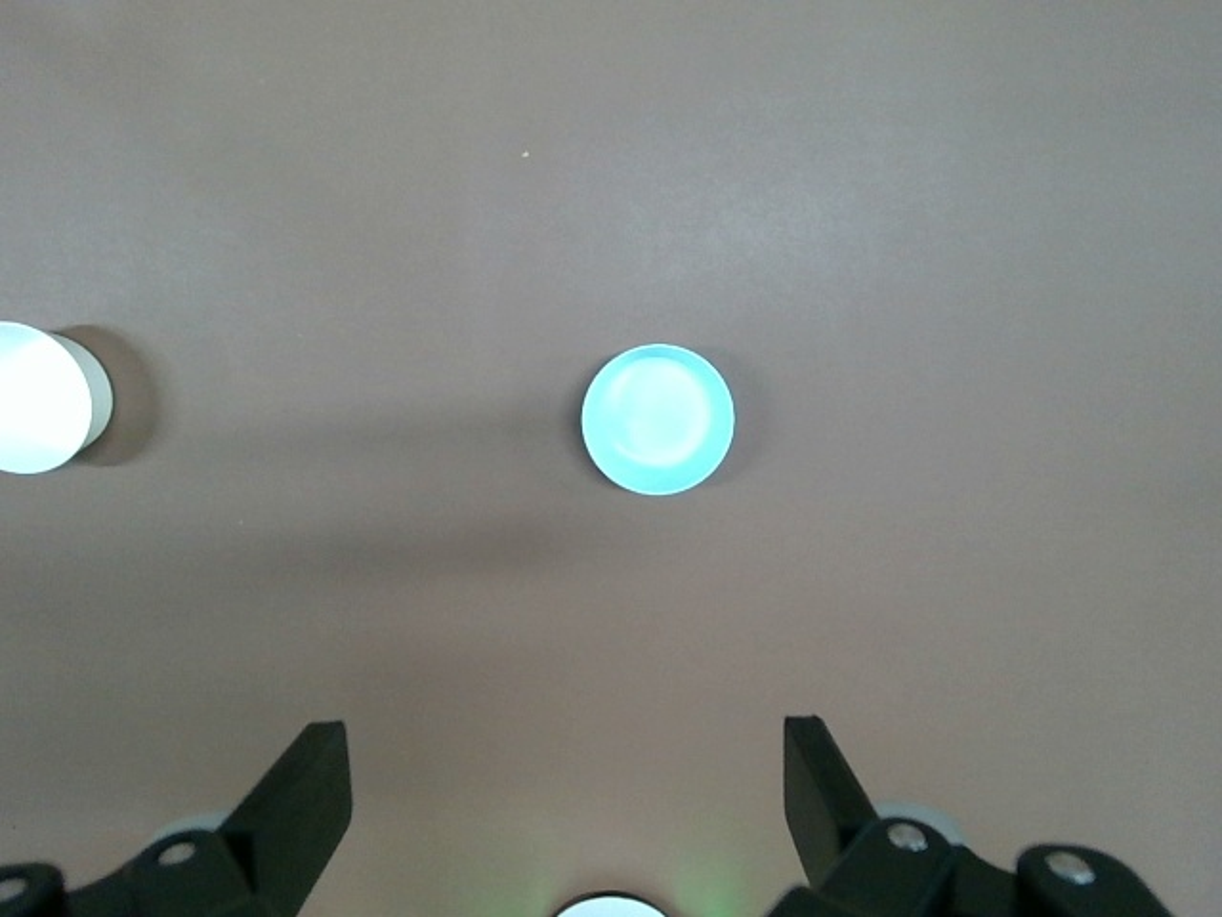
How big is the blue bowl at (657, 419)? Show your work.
Real size ≈ 12.3 cm
Opposite edges: (581, 420), (734, 420)
Apparent size = 734 - 581 = 153 px
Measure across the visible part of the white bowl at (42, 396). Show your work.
Real size ≈ 10.3 cm
Opposite edges: (57, 335), (57, 467)
Apparent size = 467 - 335 = 132 px
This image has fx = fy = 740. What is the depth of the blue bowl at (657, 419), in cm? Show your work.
Depth = focal length × real size / apparent size = 740 × 12.3 / 153 = 59.5 cm
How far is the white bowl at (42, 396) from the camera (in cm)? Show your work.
Depth = focal length × real size / apparent size = 740 × 10.3 / 132 = 57.7 cm
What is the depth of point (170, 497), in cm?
64.6
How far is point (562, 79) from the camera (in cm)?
57.2
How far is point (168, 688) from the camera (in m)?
0.684
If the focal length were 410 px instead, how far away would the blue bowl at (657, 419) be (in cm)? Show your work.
Depth = focal length × real size / apparent size = 410 × 12.3 / 153 = 33.0 cm
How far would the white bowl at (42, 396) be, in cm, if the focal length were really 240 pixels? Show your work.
Depth = focal length × real size / apparent size = 240 × 10.3 / 132 = 18.7 cm
